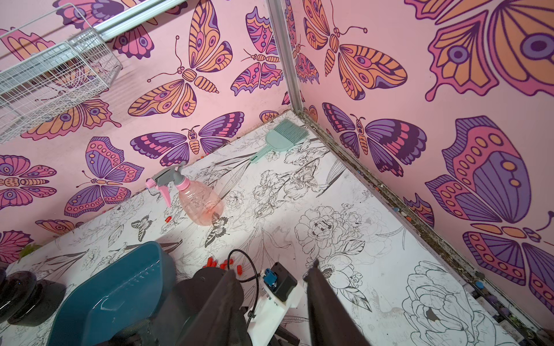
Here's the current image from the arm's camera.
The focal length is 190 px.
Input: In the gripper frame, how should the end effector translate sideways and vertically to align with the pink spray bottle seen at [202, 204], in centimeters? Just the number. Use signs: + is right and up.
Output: -16.8, -19.0
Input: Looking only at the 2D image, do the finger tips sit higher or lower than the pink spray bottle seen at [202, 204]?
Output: lower
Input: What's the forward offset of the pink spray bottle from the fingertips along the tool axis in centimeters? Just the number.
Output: 31.7
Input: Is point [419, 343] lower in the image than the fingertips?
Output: yes
